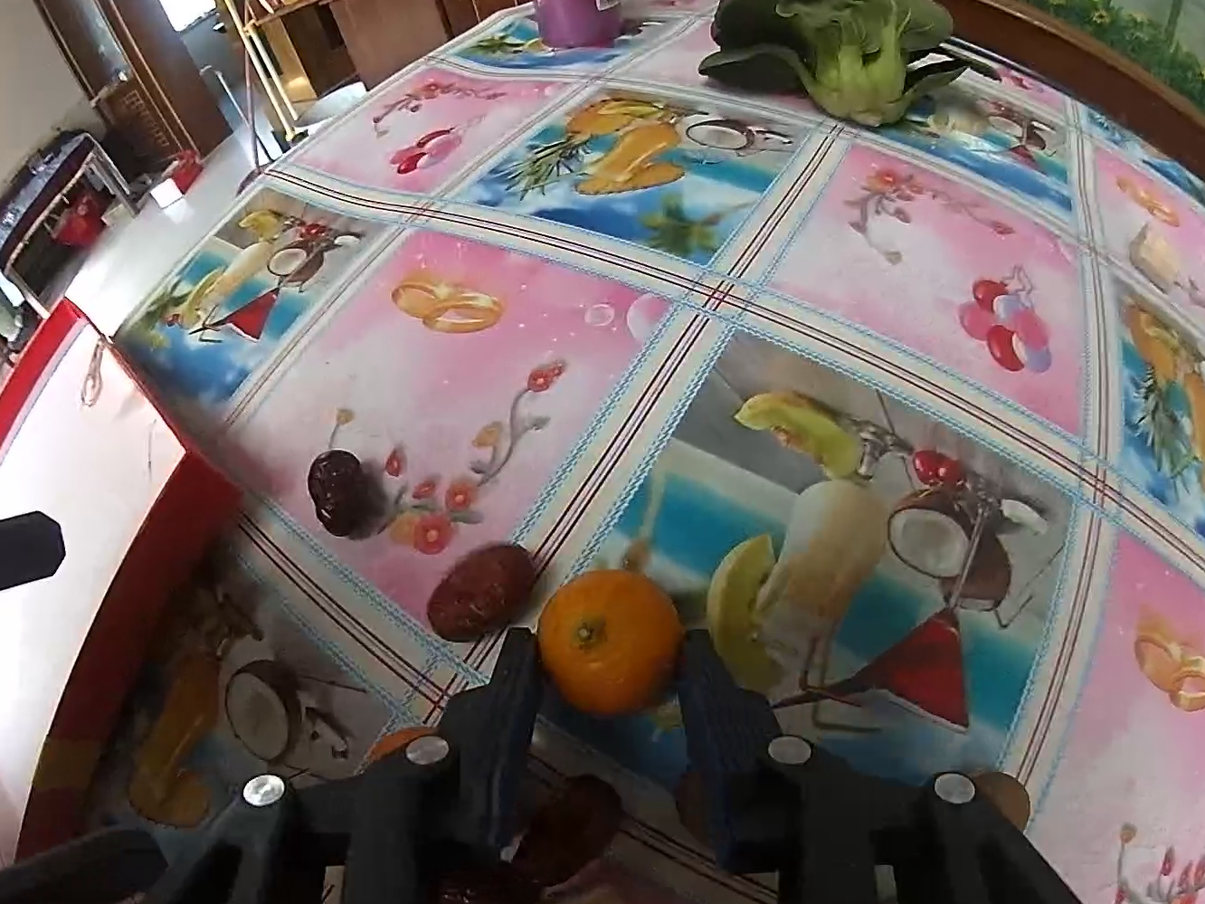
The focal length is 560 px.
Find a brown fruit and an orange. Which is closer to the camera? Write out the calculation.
Brown fruit: at (486, 589), depth ≈ 13.0 cm
Orange: at (611, 633), depth ≈ 10.8 cm
Comparison: 10.8 < 13.0
Answer: orange
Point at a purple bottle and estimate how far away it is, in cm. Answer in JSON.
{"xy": [581, 21], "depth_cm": 28.0}
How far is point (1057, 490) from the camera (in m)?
0.131
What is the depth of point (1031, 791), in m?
0.100
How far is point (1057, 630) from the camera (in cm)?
11.6
